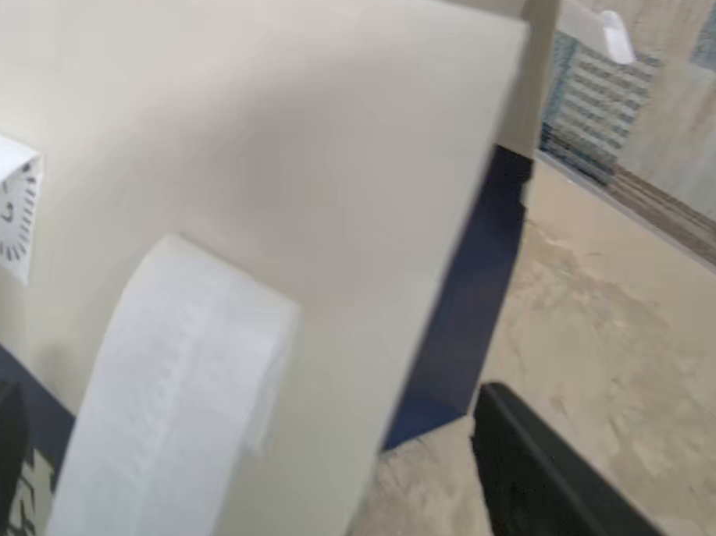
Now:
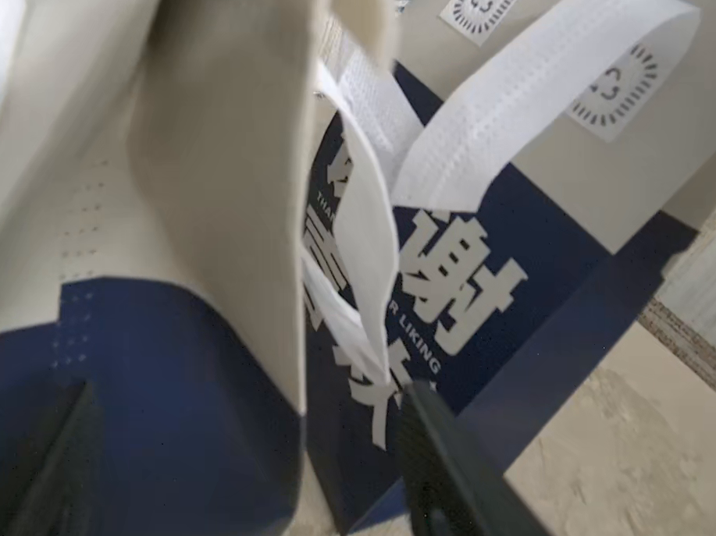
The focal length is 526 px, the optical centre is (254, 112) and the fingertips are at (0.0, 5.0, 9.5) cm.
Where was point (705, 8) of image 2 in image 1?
out of view
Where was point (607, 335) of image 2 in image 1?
[503, 267]
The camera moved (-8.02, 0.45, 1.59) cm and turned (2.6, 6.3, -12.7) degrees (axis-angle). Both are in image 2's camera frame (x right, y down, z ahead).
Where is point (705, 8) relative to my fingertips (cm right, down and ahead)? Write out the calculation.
Same point in image 1: out of view, so can't triangulate
Depth by eye ≈ 15.8 cm
Right of the camera ≈ 13.6 cm
Down from the camera ≈ -2.9 cm
Offset = (right, down, depth) − fingertips = (13.6, -2.9, 15.8) − (0.0, 5.0, 9.5) = (13.6, -7.9, 6.3) cm
Is that point where the fingertips would close? no
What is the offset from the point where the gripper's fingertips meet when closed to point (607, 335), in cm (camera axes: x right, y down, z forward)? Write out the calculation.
Same point in image 1: (503, 267)
Lens distortion: small
Corrected for the turn = (503, 267) rotated by (-2.6, -6.3, 12.7) degrees = (398, 330)
Disparity in x = 398 − 607 = -209 px
Pixels from centre = 398 − 254 = 144 px
Depth = (focal length × move right − pixels from centre × move ahead) ÷ disparity = (526 × (-8.02) − 144 × 1.59) ÷ (-209) = (-4218.52 − 228.96) ÷ (-209) = -4447.48 ÷ (-209) = 21.3 cm
Right of the camera ≈ 14.4 cm
Down from the camera ≈ 8.5 cm
Offset = (right, down, depth) − fingertips = (14.4, 8.5, 21.3) − (0.0, 5.0, 9.5) = (14.4, 3.5, 11.8) cm
Is that point where the fingertips would close? no
